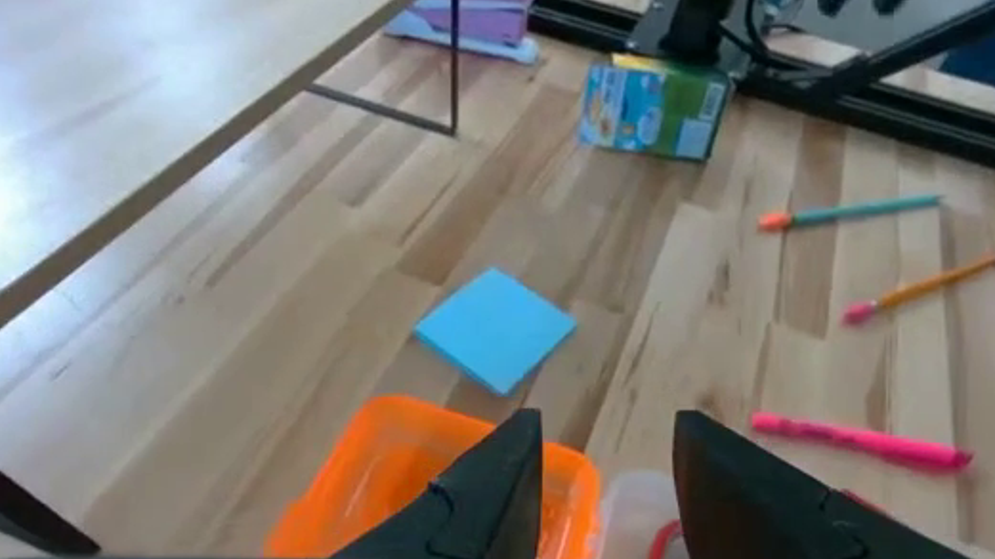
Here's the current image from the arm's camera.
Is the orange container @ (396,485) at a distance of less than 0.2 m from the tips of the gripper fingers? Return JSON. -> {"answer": false}
